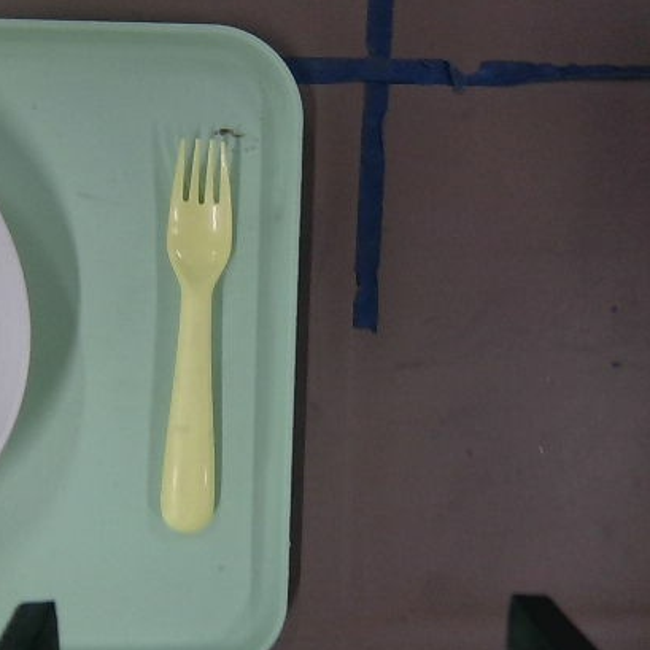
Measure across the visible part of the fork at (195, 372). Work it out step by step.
True size ≈ 15.8 cm
Edge pixels: (192, 531), (201, 141)
Apparent size = √((201 − 192)² + (531 − 141)²) = 390 px
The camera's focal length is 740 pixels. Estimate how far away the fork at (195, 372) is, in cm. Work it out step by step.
Depth = focal length × true size ÷ apparent size = 740 × 15.8 ÷ 390 = 30.0 cm
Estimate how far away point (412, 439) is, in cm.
30.9
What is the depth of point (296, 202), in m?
0.28
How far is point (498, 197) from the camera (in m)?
0.30
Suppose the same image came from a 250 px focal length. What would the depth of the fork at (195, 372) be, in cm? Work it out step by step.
Depth = focal length × true size ÷ apparent size = 250 × 15.8 ÷ 390 = 10.1 cm
